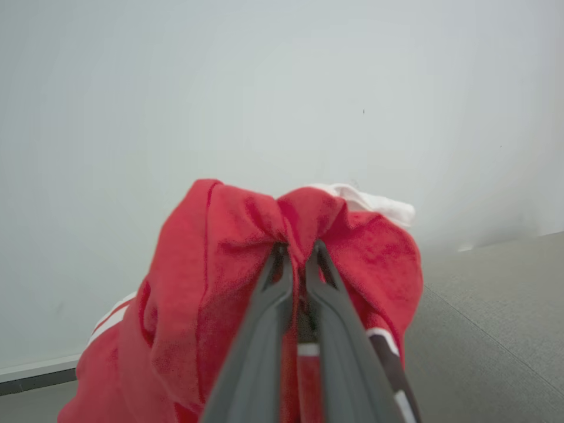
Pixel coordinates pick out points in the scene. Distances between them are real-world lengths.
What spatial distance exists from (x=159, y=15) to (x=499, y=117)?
0.89 m

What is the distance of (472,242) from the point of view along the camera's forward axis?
102.4cm

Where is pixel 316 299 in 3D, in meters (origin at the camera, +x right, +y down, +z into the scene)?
(0.010, 0.024, 0.077)

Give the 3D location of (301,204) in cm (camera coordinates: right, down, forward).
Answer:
(0.7, -0.2, 10.2)

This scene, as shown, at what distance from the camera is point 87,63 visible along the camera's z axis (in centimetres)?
42.2

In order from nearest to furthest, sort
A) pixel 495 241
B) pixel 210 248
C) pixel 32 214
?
pixel 210 248 < pixel 32 214 < pixel 495 241

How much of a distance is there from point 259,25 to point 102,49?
243 mm

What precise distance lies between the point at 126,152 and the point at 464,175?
89.3 centimetres

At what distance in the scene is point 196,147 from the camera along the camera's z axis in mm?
527

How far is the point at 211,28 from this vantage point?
0.46 metres

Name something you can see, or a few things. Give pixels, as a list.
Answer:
- jersey (209, 282)

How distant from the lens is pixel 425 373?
1.591 feet

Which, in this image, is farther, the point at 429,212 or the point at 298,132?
the point at 429,212

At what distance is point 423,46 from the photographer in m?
0.62

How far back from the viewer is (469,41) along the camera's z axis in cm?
66.1

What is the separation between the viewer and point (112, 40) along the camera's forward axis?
423 millimetres

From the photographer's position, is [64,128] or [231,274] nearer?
[231,274]

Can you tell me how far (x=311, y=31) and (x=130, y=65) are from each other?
1.018 feet
